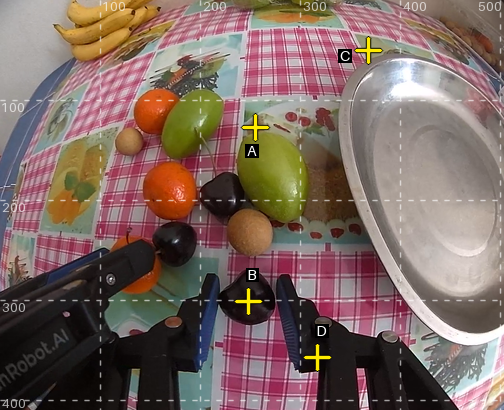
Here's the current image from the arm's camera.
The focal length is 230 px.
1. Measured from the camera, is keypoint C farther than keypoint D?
yes
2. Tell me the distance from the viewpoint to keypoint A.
Roughly 163 mm from the viewpoint.
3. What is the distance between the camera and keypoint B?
It's 104 mm away.
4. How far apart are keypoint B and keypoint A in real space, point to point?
Around 121 mm.
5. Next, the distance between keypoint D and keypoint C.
Estimated: 270 mm.
